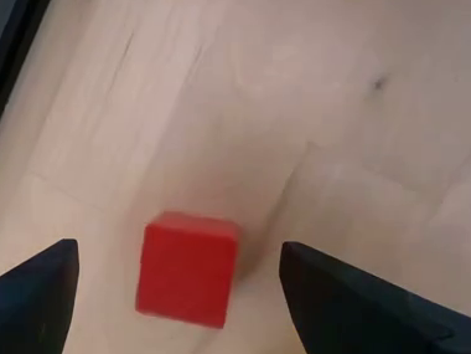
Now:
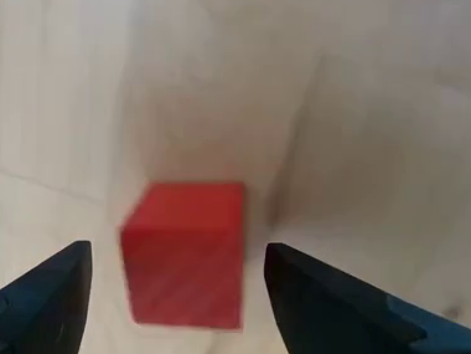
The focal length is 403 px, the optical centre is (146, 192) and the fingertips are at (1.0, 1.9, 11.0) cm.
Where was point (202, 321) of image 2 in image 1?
[194, 317]
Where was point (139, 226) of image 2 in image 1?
[156, 235]
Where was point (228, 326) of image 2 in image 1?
[215, 325]
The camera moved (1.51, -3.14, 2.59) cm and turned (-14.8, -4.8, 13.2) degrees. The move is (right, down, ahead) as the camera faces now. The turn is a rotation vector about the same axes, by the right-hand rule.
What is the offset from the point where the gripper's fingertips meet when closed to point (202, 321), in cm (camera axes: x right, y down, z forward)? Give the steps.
In image 1: (194, 317)
Lens distortion: small
With the camera's turn undone = (194, 317) rotated by (14.8, 4.8, -13.2) degrees = (241, 193)
Shift in y = 193 - 321 = -128 px
Pixels from centre = 193 - 192 = 1 px
Depth = (focal length · move down - pixels from centre · move ahead) / shift = (403 · (-3.14) - 1 · 2.59) / (-128) = (-1265.42 - 2.59) / (-128) = -1268.01 / (-128) = 9.9 cm
Right of the camera = (x - centre x) · depth / focal length = (202 - 146) · 9.9 / 403 = 1.4 cm
Down from the camera = (y - centre y) · depth / focal length = (321 - 192) · 9.9 / 403 = 3.2 cm
Offset = (right, down, depth) - fingertips = (1.4, 3.2, 9.9) - (1.0, 1.9, 11.0) = (0.4, 1.3, -1.1) cm
Would the fingertips close on that exact spot? yes
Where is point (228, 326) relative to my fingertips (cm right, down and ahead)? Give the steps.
In image 1: (215, 325)
Lens distortion: small
With the camera's turn undone = (215, 325) rotated by (14.8, 4.8, -13.2) degrees = (263, 196)
Shift in y = 196 - 326 = -130 px
Pixels from centre = 196 - 192 = 4 px
Depth = (focal length · move down - pixels from centre · move ahead) / shift = (403 · (-3.14) - 4 · 2.59) / (-130) = (-1265.42 - 10.36) / (-130) = -1275.78 / (-130) = 9.8 cm
Right of the camera = (x - centre x) · depth / focal length = (228 - 146) · 9.8 / 403 = 2.0 cm
Down from the camera = (y - centre y) · depth / focal length = (326 - 192) · 9.8 / 403 = 3.3 cm
Offset = (right, down, depth) - fingertips = (2.0, 3.3, 9.8) - (1.0, 1.9, 11.0) = (1.0, 1.4, -1.2) cm
Would the fingertips close on that exact spot? yes
